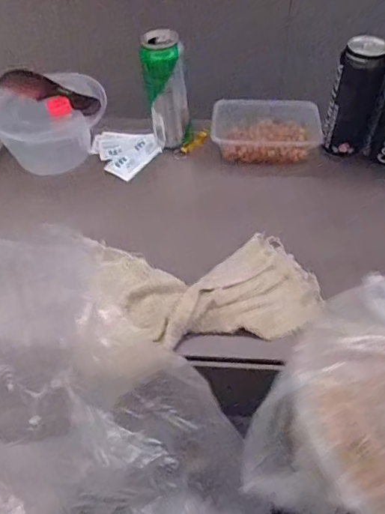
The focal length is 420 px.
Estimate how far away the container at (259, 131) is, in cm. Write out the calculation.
Edge pixels: (209, 132), (322, 134)
Real size ≈ 18.0 cm
Size in pixels = √((322 − 209)² + (134 − 132)²) = 113 px
Depth = focal length × real size / size in pixels = 420 × 18.0 / 113 = 66.9 cm
